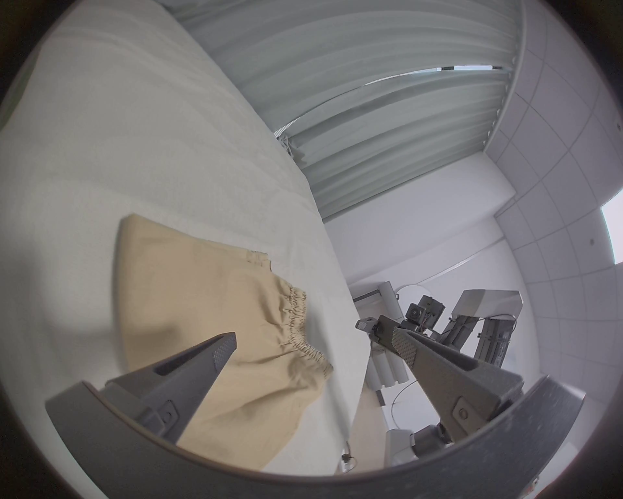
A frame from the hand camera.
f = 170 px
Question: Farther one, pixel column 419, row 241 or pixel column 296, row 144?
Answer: pixel column 419, row 241

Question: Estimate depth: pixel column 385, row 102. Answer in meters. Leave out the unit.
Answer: 0.904

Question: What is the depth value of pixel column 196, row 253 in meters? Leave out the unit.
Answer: 0.145

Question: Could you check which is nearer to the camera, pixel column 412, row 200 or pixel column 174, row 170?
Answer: pixel column 174, row 170

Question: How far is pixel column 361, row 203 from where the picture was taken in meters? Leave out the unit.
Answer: 2.053

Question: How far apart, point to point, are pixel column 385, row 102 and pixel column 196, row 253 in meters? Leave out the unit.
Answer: 1.451

